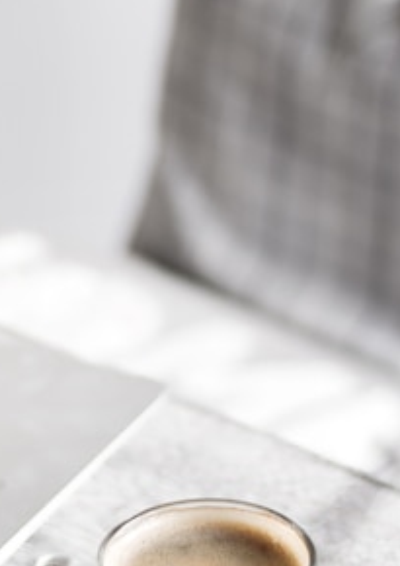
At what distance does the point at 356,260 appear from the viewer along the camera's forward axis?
4.53 ft

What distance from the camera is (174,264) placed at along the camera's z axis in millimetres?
1486

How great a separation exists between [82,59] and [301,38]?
61 cm

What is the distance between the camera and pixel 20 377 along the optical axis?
0.83 meters

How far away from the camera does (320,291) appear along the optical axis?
1.41 meters

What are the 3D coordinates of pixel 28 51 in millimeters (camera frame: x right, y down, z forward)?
(-225, -302, 1819)

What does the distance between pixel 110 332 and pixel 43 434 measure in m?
0.45

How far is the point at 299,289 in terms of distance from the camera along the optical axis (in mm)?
1419

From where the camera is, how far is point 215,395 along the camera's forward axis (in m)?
1.21

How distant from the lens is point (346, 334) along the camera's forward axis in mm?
1381

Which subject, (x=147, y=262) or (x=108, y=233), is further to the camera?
(x=108, y=233)

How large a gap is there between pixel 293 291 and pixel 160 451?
63 centimetres

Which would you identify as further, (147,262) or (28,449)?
(147,262)

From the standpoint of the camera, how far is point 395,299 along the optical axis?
1362 millimetres

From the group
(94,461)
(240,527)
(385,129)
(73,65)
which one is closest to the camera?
(240,527)

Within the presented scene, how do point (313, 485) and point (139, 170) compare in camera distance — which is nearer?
point (313, 485)

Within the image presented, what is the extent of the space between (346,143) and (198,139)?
0.18 meters

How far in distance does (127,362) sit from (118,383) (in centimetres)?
37

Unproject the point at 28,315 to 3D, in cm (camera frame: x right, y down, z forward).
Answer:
(-14, 3, 114)

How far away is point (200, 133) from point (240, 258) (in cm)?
14

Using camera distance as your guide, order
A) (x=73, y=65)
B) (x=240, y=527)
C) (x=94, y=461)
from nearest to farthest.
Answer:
(x=240, y=527) → (x=94, y=461) → (x=73, y=65)

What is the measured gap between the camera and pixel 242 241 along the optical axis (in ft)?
4.75

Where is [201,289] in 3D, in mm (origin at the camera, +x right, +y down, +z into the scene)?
(2, 7, 1433)
